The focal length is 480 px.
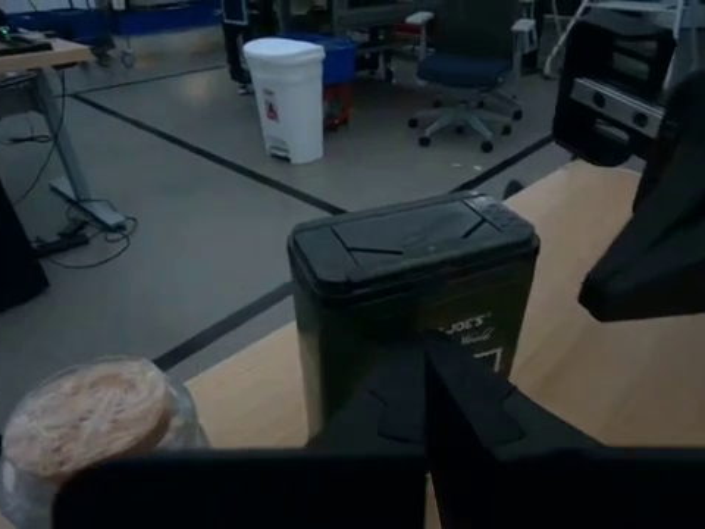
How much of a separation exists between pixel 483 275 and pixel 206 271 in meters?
1.861

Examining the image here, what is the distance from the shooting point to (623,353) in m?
0.190

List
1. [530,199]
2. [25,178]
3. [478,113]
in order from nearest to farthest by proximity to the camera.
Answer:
[530,199] → [25,178] → [478,113]

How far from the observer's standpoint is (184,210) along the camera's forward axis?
2.301 m

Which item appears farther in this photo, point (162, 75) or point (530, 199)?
point (162, 75)

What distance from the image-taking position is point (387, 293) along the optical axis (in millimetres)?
106

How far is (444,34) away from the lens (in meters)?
2.866

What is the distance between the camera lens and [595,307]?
12.2 cm

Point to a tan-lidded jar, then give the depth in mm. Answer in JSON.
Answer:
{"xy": [91, 428], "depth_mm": 97}

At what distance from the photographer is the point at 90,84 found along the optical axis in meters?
4.296

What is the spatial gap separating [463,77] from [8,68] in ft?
6.781

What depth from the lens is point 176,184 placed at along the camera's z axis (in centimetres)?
253.8

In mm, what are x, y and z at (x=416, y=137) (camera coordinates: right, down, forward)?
(418, -825, 3080)

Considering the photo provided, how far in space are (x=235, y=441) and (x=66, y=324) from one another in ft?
5.683

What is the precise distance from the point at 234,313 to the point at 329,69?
5.858ft

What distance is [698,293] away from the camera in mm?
123

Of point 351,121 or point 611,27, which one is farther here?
point 351,121

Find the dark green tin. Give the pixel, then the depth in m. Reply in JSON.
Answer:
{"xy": [414, 315], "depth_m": 0.112}

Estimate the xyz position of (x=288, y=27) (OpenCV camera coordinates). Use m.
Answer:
(-0.450, -1.686, 3.413)
